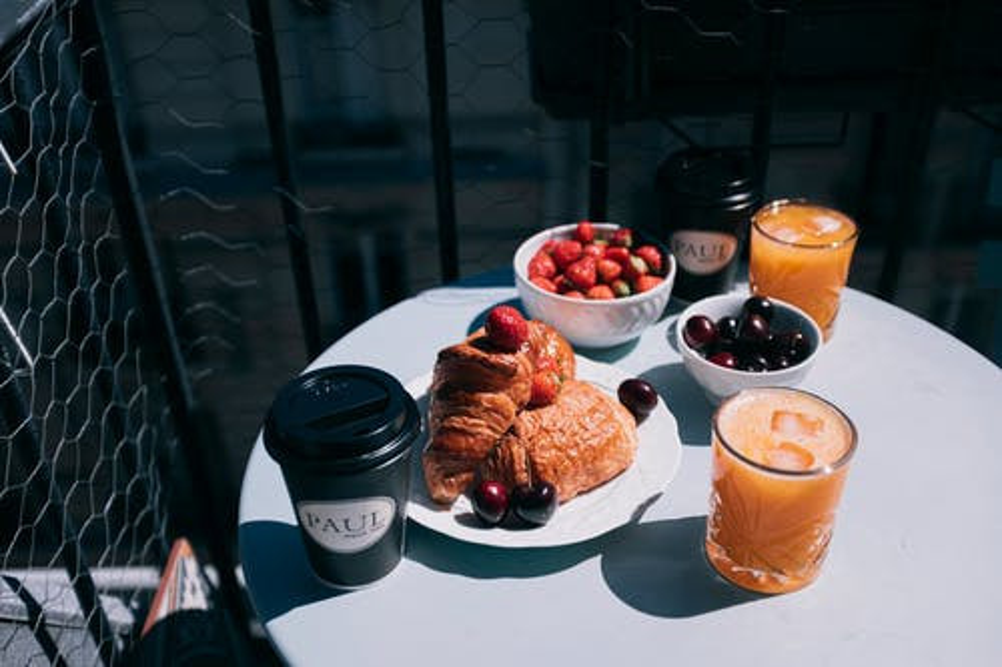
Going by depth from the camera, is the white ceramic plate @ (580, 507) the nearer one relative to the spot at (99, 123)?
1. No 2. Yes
2
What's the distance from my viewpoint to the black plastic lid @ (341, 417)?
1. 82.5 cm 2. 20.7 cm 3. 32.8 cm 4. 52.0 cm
1
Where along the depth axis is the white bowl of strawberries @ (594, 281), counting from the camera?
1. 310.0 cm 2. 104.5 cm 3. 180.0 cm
2
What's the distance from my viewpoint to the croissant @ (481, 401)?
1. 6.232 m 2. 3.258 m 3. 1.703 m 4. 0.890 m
4
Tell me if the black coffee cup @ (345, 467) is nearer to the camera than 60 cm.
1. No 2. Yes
1
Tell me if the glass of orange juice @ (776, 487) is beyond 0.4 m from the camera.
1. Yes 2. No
1
